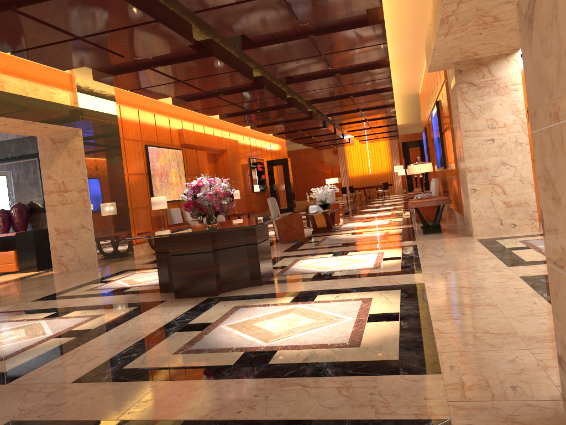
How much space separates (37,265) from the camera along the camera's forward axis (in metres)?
10.3

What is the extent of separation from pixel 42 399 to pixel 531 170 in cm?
701

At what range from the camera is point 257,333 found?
3.78 meters

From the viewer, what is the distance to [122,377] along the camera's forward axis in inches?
124

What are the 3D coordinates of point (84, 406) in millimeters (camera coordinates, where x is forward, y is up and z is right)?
(2745, -1195, -1110)

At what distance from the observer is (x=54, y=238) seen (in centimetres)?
980

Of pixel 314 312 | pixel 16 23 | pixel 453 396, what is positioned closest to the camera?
pixel 453 396

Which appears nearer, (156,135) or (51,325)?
(51,325)

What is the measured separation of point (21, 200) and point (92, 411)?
9.89 m

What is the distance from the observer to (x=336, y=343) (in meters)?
3.31

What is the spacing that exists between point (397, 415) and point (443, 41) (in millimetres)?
5315

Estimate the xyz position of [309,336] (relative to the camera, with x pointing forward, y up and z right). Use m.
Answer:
(3.53, -1.04, 0.19)

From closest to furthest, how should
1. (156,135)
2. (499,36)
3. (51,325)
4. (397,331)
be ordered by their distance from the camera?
1. (397,331)
2. (51,325)
3. (499,36)
4. (156,135)

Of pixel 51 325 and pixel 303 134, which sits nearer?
pixel 51 325

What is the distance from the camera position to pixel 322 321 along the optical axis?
12.8ft

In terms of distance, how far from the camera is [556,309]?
2.16 metres

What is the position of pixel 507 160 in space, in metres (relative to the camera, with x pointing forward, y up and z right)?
(7.46, 0.49, 3.41)

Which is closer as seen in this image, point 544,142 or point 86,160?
point 544,142

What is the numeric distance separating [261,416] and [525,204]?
638 centimetres

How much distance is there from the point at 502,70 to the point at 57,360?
7.00 meters

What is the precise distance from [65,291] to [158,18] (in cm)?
403

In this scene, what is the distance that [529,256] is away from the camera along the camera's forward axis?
18.2ft

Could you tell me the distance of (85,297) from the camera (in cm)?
632
